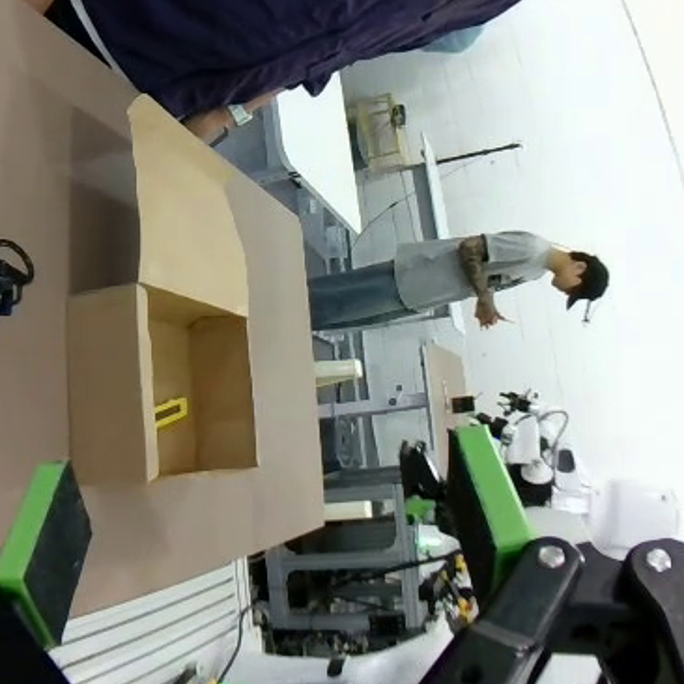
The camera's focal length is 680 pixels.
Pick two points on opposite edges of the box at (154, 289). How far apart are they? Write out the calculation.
Actual size ≈ 41.7 cm
Opposite edges: (142, 98), (166, 474)
Size in pixels = √((166 − 142)² + (474 − 98)²) = 377 px
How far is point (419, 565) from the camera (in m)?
2.367
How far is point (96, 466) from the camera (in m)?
0.587
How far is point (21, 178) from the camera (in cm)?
60.1
